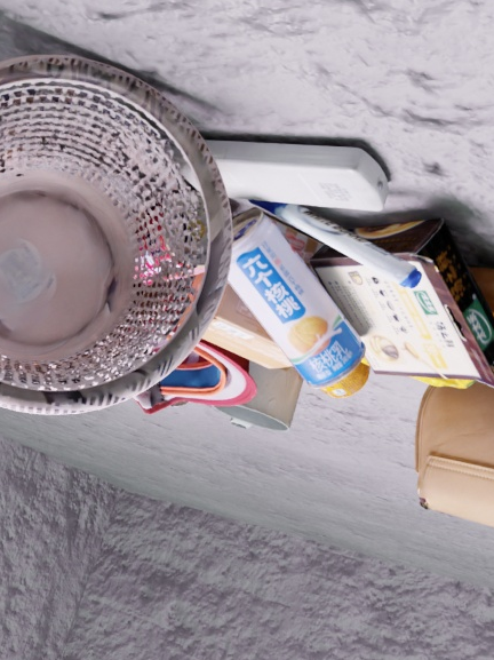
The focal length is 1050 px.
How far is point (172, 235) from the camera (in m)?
0.81
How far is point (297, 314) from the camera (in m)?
0.74
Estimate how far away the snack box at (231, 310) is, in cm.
84.8
